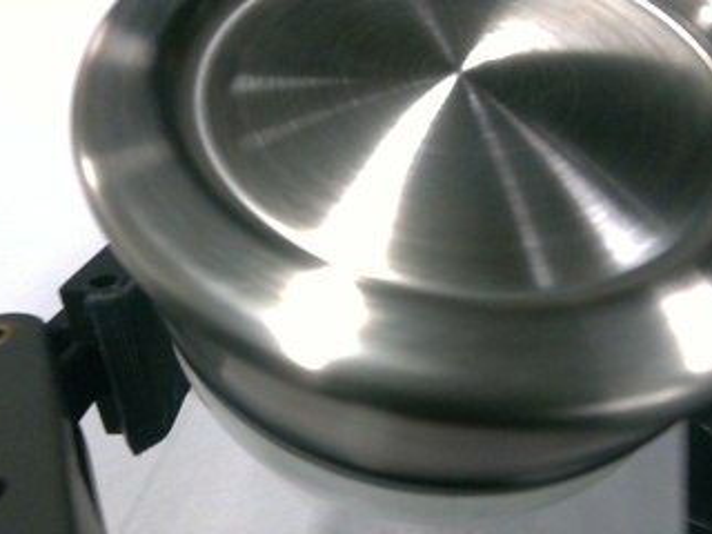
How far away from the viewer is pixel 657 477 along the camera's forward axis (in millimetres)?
189

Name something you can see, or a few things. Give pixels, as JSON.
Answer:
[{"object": "lid", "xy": [443, 188]}, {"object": "white jar", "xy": [399, 492]}]

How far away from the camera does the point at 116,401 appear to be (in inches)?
3.27

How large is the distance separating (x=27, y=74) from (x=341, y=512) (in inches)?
12.58

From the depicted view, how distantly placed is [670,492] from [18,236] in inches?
12.49

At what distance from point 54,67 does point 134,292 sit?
31.0cm

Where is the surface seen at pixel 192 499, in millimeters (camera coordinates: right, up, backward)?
(-62, -88, -185)

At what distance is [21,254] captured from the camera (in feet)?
0.786

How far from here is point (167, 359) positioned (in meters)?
0.087

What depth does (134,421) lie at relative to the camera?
3.29 inches

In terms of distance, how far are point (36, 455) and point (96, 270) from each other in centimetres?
3.5

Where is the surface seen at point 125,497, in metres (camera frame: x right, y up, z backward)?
(-0.087, -0.087, -0.185)

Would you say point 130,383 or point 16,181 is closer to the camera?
point 130,383

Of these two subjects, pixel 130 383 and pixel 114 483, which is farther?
pixel 114 483

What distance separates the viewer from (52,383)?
6.6 cm

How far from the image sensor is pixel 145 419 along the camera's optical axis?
84 millimetres

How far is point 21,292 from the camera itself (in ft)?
0.751

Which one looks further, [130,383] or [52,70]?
[52,70]
